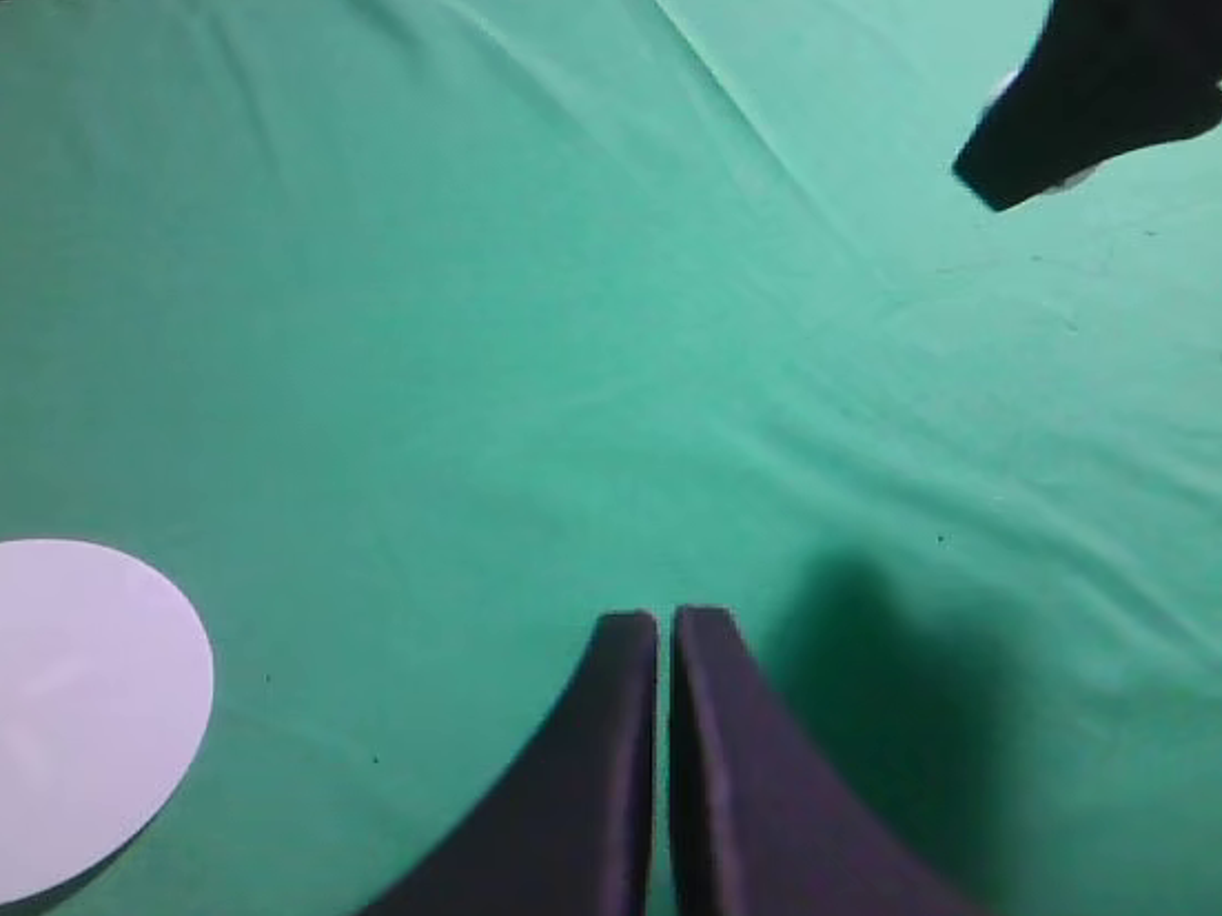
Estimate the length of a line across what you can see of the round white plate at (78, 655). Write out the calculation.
Actual size ≈ 10.8 cm
Opposite edges: (77, 542), (77, 874)
Size in the image = 874 − 542 = 332 px
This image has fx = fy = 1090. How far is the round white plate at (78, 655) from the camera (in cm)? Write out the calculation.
Distance = focal length × actual size / size in the image = 1090 × 10.8 / 332 = 35.5 cm
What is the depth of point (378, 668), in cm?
35.4
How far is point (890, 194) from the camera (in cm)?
51.2
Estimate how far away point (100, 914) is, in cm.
30.5
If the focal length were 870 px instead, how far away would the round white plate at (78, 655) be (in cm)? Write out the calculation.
Distance = focal length × actual size / size in the image = 870 × 10.8 / 332 = 28.3 cm
